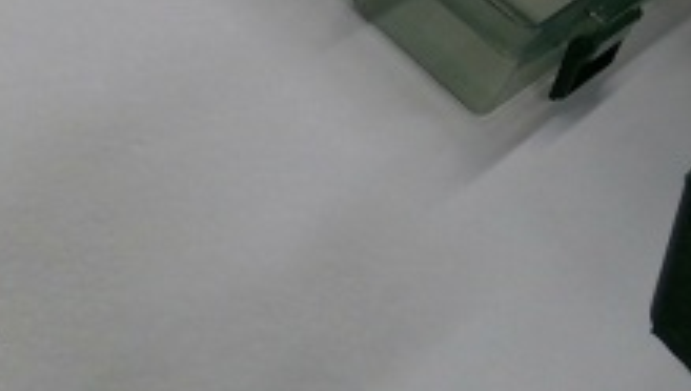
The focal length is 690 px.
- Based on this photo, what's the distance between the spot at (512, 297) and the spot at (235, 118) (m)?
- 0.098 metres.
- Estimate, in the real 3D scene, the distance from the spot at (597, 222) to the spot at (212, 42). Give it in m.
- 0.134 metres.
- What's the camera's distance to the spot at (212, 42) (m)?
- 0.228 metres.
- What depth would a depth sensor at the camera report for the spot at (522, 357) (m)?
- 0.187 metres.
